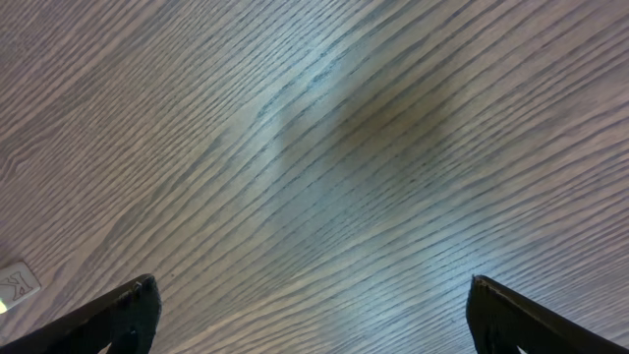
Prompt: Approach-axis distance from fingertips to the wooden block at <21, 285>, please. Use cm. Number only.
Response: 13.5

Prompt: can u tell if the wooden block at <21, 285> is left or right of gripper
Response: left

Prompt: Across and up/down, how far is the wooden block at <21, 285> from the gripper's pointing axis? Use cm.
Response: left: 25.2 and down: 12.9

